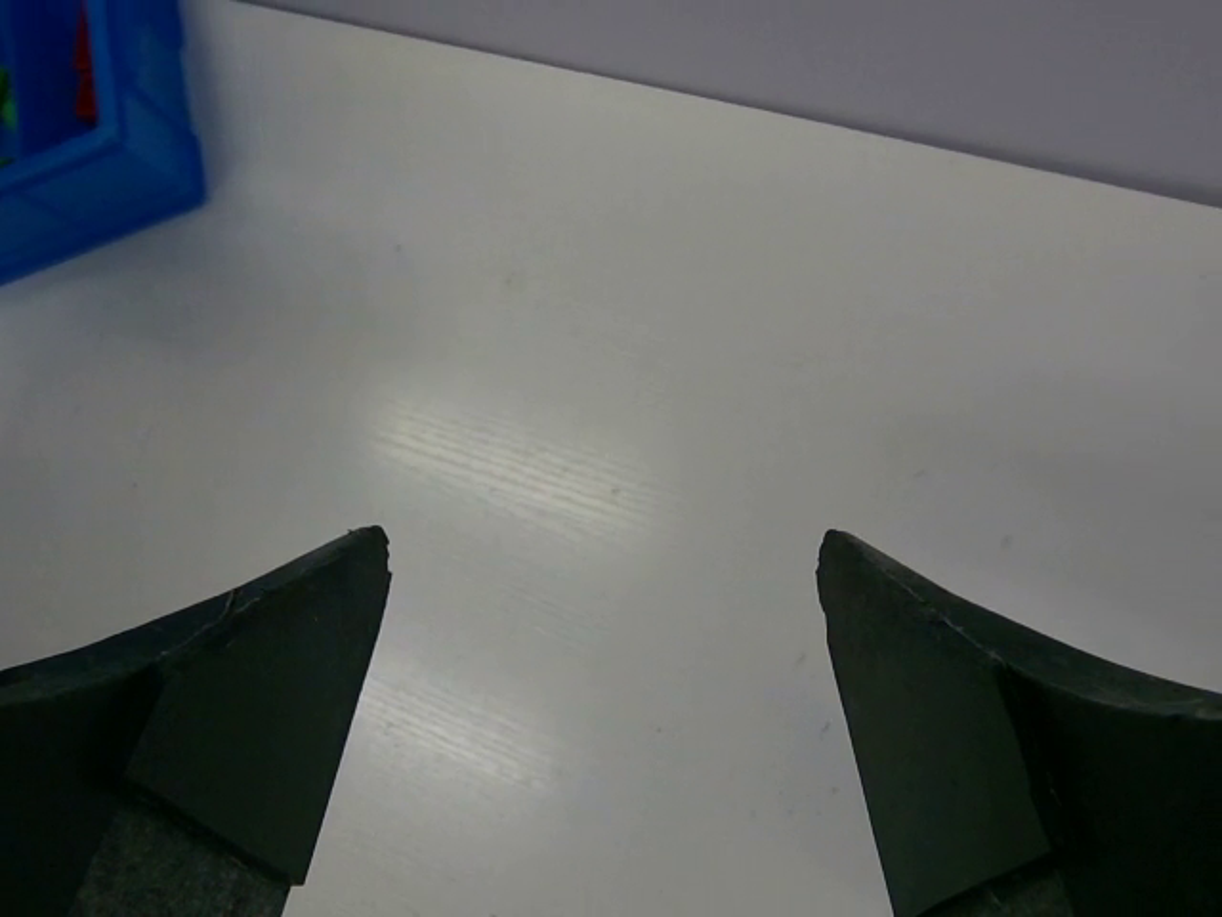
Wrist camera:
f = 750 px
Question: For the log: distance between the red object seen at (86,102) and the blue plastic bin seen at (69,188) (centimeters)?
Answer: 10.8 cm

